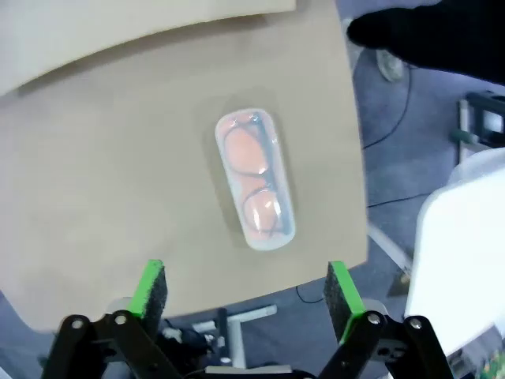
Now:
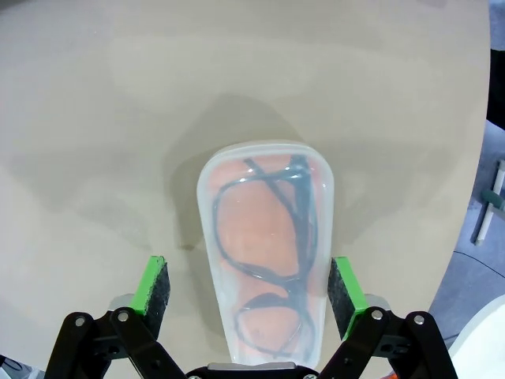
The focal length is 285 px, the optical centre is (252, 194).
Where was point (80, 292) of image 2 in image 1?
[146, 228]
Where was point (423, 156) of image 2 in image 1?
[315, 100]
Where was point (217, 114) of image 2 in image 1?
[207, 106]
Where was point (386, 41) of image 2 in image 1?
[277, 51]
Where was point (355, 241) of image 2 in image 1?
[293, 153]
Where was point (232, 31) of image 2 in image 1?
[205, 67]
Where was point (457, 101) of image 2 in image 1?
[328, 66]
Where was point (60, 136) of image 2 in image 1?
[129, 133]
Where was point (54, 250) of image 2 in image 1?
[128, 203]
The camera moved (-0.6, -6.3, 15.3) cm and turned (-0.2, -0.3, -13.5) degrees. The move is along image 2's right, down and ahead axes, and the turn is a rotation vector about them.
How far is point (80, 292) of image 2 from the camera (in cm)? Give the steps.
Same point in image 1: (146, 228)
Lens distortion: too large to triangulate
Estimated depth ~ 17.3 cm
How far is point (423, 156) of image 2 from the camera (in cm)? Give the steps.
Same point in image 1: (315, 100)
Lens distortion: too large to triangulate
Estimated depth ~ 14.4 cm
